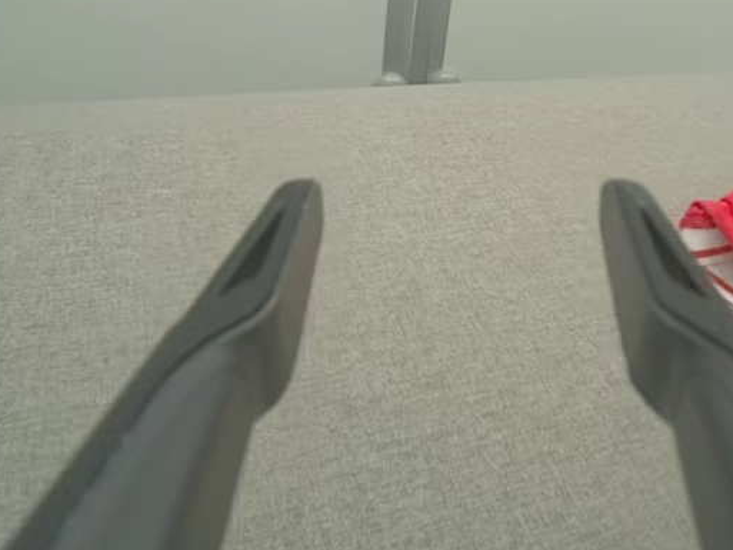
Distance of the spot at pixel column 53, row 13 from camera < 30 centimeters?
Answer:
No.
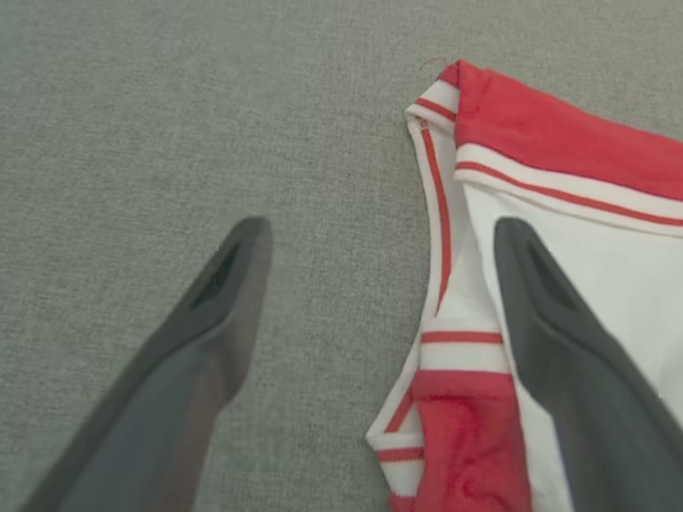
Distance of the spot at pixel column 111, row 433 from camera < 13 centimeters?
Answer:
Yes.
